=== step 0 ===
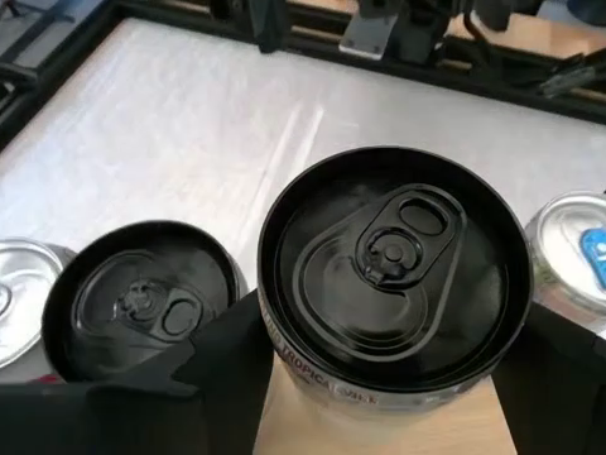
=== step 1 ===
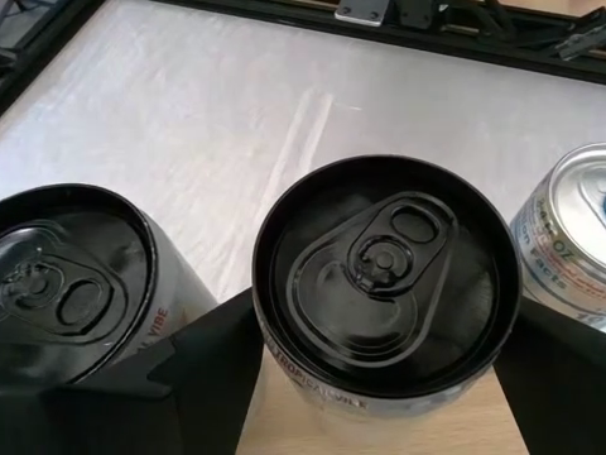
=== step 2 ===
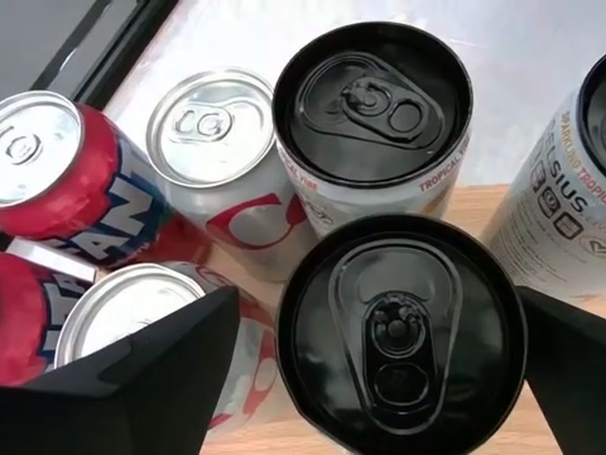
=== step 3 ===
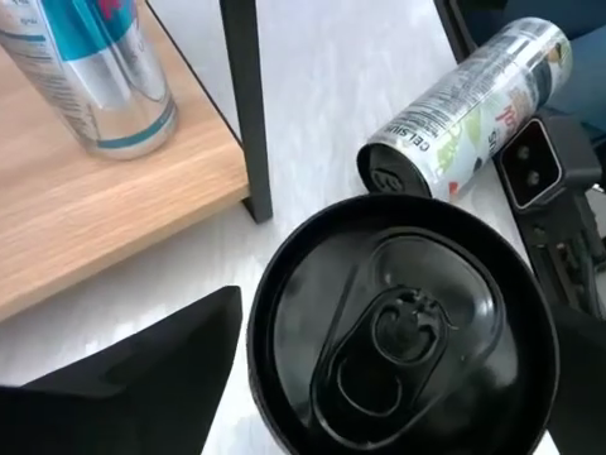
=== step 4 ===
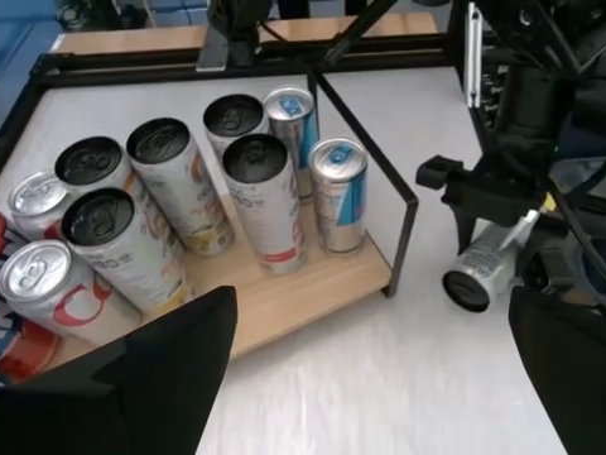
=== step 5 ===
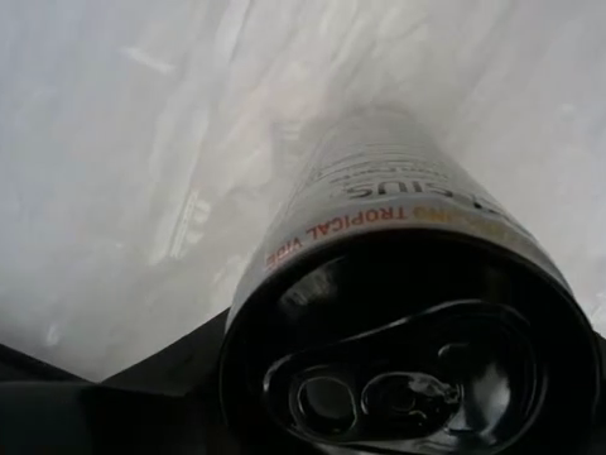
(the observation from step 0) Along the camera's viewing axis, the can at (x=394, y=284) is 8 cm out.
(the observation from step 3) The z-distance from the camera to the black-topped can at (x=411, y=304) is 7 cm.
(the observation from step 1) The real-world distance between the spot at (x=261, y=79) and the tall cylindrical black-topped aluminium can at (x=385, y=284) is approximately 36 cm.
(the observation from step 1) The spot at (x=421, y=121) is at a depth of 37 cm.
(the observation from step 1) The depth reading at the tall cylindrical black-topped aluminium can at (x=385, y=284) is 8 cm.
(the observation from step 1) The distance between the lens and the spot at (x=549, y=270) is 13 cm.
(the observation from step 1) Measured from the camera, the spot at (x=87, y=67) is 43 cm away.
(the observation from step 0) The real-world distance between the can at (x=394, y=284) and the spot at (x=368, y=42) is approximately 44 cm.
